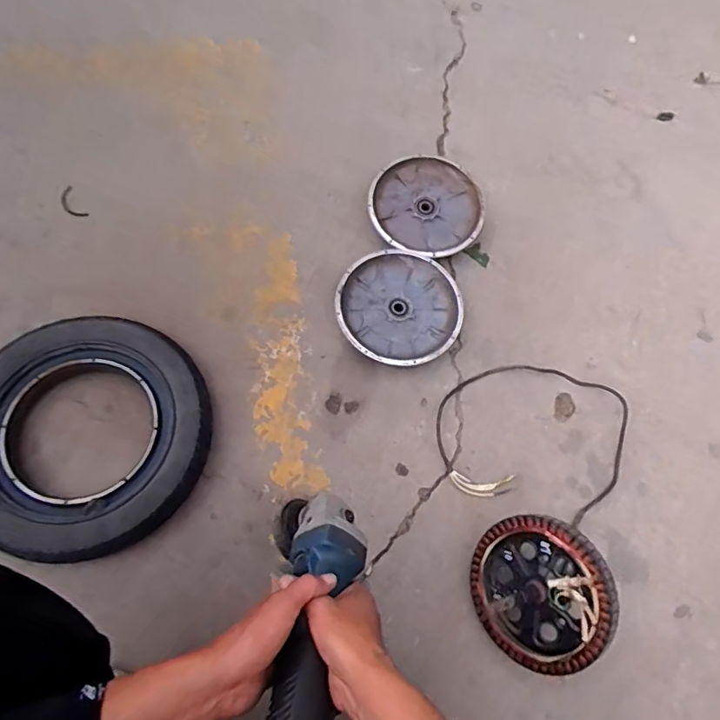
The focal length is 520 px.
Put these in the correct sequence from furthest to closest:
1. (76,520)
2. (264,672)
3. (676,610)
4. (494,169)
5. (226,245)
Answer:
(494,169) > (226,245) > (676,610) > (76,520) > (264,672)

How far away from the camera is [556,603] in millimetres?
664

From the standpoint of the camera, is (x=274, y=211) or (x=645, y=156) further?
(x=645, y=156)

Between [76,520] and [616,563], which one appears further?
[616,563]

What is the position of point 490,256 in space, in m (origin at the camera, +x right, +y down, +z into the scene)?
(0.249, -0.196, 0.986)

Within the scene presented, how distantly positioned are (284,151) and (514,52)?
63.3cm

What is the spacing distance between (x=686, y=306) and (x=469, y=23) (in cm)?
84.8

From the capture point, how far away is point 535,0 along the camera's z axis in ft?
4.412

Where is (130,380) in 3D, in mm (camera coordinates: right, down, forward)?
(-338, 30, 765)

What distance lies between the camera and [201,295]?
2.986ft

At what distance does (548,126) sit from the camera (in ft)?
3.697

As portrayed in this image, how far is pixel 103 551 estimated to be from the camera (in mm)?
674

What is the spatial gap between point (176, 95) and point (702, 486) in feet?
4.145

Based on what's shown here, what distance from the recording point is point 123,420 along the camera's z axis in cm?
75.1

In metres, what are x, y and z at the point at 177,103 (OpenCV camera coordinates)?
(-0.401, -0.565, 1.138)

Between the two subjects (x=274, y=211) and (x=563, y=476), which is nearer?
(x=563, y=476)

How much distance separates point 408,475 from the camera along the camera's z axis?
0.808 meters

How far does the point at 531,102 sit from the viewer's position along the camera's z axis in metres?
1.152

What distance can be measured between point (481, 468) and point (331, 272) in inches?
16.86

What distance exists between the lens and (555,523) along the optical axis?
678 mm

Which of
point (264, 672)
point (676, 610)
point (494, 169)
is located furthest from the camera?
point (494, 169)

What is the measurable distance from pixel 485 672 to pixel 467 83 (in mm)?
1141

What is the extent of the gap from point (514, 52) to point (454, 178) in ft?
1.620
